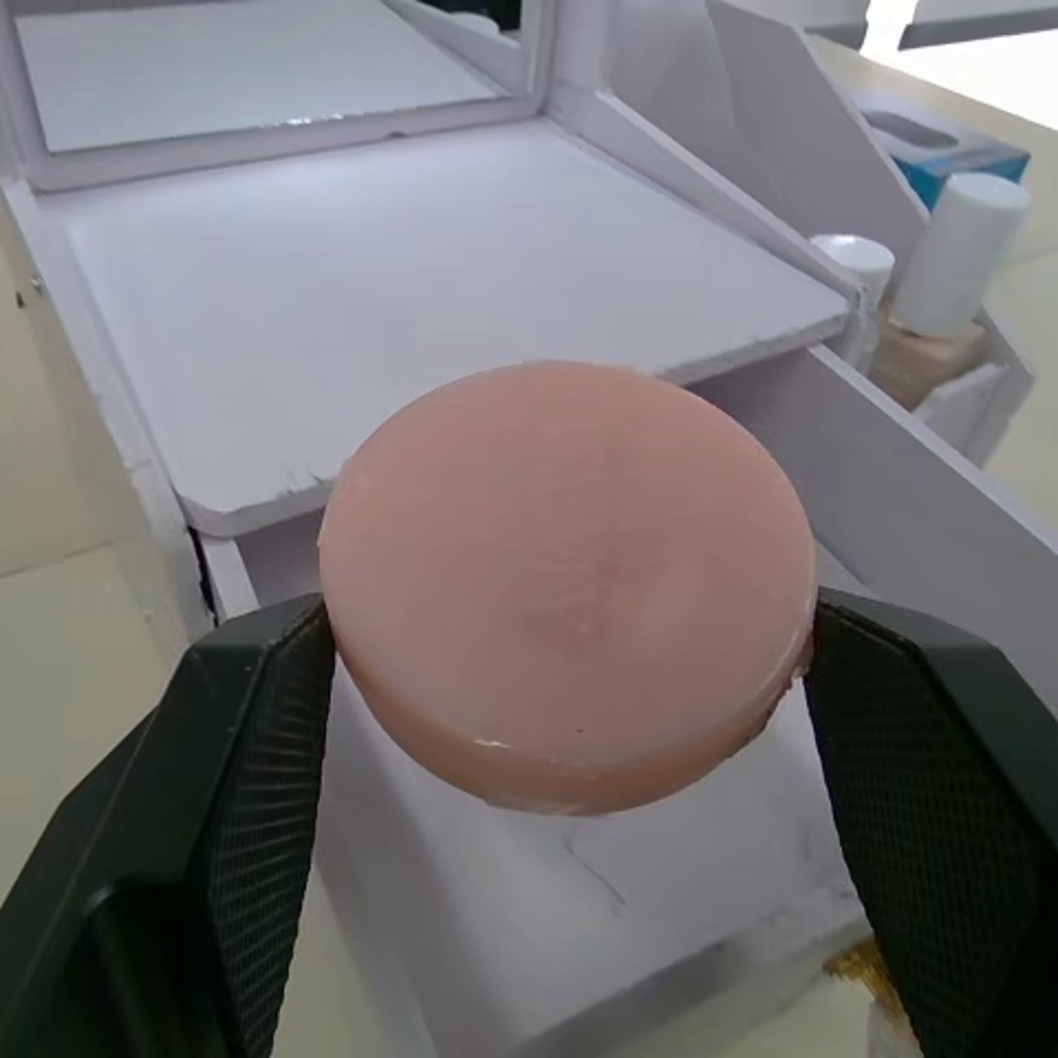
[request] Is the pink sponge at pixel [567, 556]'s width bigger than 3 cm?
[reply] yep
